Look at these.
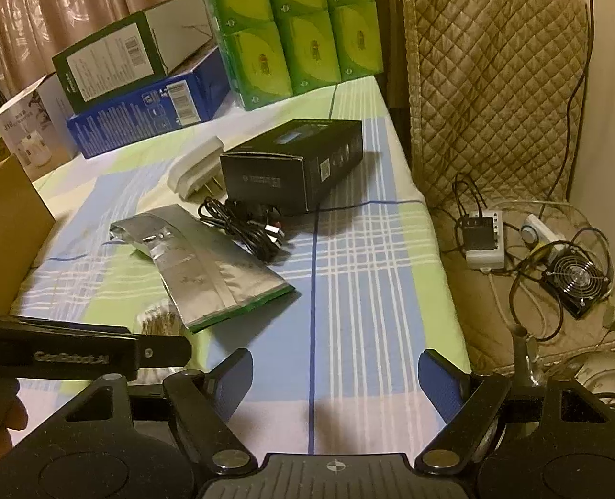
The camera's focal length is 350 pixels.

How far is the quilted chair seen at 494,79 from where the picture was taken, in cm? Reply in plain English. About 55.9 centimeters from the camera.
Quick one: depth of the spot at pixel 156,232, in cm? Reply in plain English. Roughly 26.2 centimeters from the viewpoint.
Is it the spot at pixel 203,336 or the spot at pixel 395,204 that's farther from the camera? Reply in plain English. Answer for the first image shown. The spot at pixel 395,204 is the more distant one.
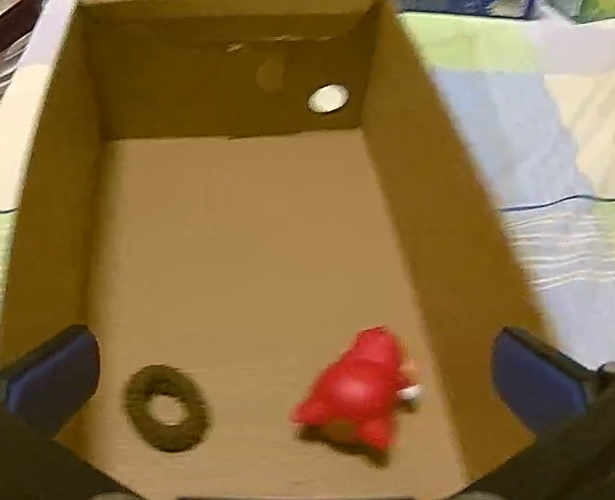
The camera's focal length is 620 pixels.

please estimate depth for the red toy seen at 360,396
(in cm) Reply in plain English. The depth is 29.6 centimeters.
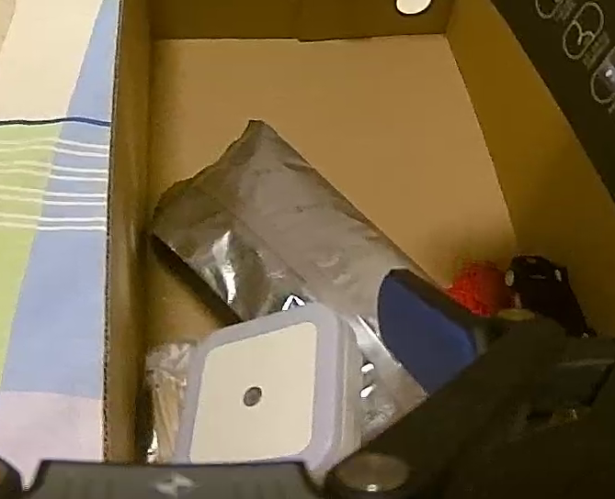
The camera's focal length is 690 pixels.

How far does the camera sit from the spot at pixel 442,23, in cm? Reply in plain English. Looks like 44.7 centimeters.
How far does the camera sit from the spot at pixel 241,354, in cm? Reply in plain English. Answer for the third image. It's roughly 26.2 centimeters from the lens.
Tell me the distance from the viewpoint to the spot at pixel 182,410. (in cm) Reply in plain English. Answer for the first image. Depth: 7.2 centimeters.
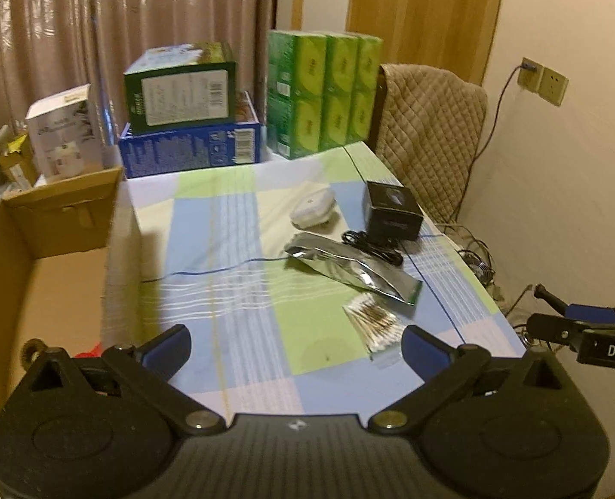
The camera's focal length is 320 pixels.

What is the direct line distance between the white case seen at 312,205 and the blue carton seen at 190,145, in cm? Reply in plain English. 27.5 centimeters or so.
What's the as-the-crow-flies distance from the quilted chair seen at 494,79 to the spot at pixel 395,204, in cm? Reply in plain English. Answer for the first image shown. roughly 47.1 centimeters
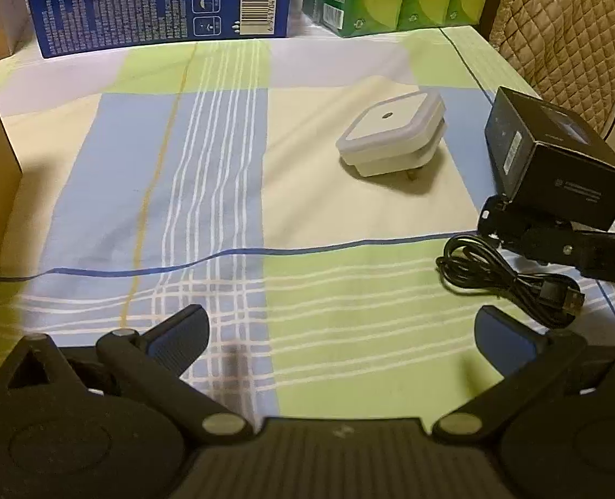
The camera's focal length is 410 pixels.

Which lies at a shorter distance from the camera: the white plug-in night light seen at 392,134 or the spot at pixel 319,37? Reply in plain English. Looks like the white plug-in night light seen at 392,134.
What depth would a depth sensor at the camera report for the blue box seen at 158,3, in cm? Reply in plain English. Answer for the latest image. It's roughly 32.2 centimeters from the lens.
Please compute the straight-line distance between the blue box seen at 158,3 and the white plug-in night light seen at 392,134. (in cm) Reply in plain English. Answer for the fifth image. That's roughly 27.6 centimeters.
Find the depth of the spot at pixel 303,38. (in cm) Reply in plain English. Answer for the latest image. Roughly 38.1 centimeters from the viewpoint.
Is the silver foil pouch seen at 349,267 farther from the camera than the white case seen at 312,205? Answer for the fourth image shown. No.
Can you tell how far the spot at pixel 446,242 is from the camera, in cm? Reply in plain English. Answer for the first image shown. 66.6 centimeters or so.
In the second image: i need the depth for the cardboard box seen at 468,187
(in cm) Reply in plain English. Roughly 29.5 centimeters from the viewpoint.
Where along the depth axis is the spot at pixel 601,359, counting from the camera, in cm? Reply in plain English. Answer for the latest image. Roughly 7.4 centimeters.
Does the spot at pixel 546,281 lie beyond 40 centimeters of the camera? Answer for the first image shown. Yes.
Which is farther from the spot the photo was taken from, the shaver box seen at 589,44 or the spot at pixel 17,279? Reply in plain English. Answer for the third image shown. The spot at pixel 17,279 is further away.
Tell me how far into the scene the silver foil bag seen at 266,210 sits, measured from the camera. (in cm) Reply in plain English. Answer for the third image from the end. Estimated at 31.2 centimeters.
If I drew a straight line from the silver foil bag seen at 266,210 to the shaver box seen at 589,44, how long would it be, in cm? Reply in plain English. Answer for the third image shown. ~17.7 centimeters
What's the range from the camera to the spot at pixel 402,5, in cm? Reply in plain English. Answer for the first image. Roughly 48.6 centimeters from the viewpoint.
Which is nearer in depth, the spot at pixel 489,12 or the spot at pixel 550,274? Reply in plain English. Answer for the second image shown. Closer: the spot at pixel 550,274
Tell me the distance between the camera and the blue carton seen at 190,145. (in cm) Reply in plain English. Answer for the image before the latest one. It's roughly 55.5 centimeters from the lens.
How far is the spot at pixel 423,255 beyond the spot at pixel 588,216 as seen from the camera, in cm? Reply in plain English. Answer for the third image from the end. Looks like 6.5 centimeters.
